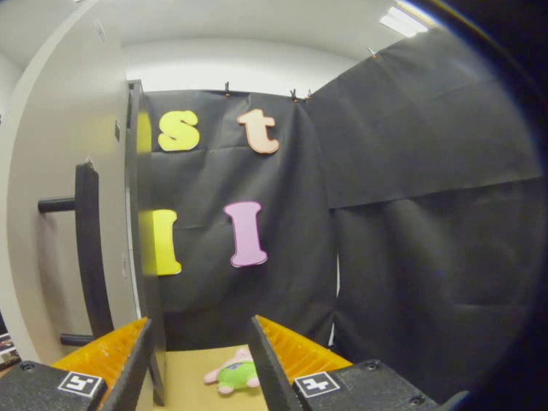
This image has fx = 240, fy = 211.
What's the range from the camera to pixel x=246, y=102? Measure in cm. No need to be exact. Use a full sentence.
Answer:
The distance between the lens and pixel x=246, y=102 is 126 centimeters.
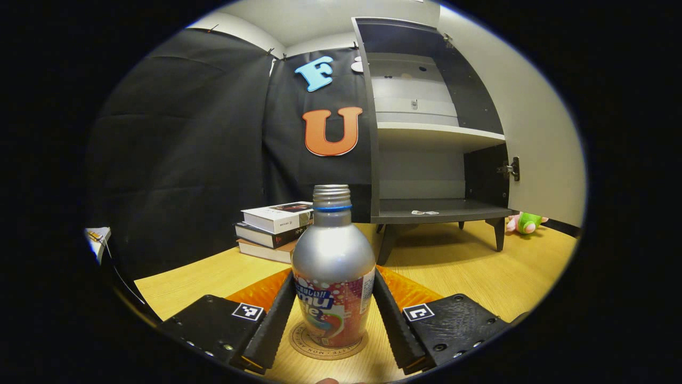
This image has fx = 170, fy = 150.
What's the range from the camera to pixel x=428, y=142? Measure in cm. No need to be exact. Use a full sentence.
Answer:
The distance between the lens and pixel x=428, y=142 is 37 centimeters.
